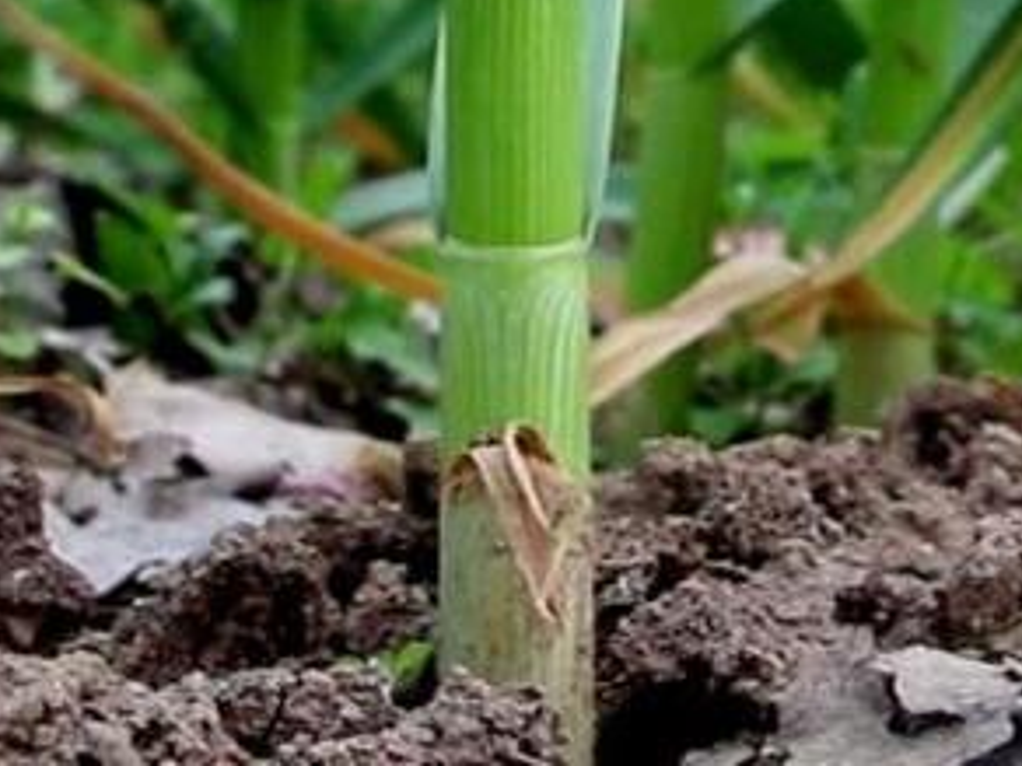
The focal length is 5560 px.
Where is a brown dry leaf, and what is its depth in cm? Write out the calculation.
Location: (197, 477)
Edges: (47, 508), (393, 445)
Apparent size = √((393 - 47)² + (508 - 445)²) = 352 px
Physical size ≈ 4.8 cm
Depth = focal length × physical size / apparent size = 5560 × 4.8 / 352 = 75.8 cm
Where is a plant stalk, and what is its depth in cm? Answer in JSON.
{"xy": [687, 43], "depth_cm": 79.6}
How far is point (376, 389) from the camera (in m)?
0.86
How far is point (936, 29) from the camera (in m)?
0.78
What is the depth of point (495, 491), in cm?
58.3
